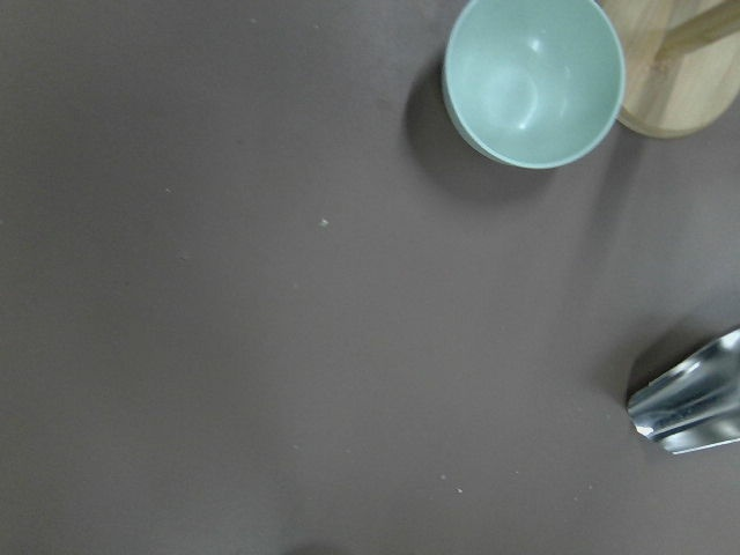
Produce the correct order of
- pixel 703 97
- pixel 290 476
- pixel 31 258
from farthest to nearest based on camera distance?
pixel 703 97 → pixel 290 476 → pixel 31 258

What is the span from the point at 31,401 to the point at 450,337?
1.025 feet

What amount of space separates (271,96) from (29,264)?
20.8 centimetres

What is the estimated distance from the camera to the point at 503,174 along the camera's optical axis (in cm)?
43.0

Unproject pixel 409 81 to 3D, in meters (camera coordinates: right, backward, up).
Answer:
(0.030, -0.412, 0.150)

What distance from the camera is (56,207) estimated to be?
0.376 m

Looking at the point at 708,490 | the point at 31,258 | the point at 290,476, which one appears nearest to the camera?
the point at 31,258

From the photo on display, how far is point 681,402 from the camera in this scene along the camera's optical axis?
44.4 cm

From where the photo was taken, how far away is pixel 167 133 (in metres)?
0.386

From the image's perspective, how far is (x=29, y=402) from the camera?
380 millimetres

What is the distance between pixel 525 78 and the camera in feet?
1.375

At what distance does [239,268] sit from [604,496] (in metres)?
0.365

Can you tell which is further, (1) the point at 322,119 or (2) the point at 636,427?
(2) the point at 636,427

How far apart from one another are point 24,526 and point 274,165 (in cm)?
31.9

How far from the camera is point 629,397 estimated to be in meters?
0.462

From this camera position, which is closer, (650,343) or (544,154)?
(544,154)

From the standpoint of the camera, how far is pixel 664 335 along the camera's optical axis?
464 mm

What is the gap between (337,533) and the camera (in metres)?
0.425

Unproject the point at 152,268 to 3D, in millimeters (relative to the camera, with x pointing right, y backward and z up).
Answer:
(-159, -389, 5)

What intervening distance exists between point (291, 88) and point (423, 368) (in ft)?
0.782

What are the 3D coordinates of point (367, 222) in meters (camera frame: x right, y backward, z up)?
(-0.003, -0.414, 0.041)

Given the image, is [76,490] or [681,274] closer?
[76,490]

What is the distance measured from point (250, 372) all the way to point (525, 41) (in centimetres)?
32.9
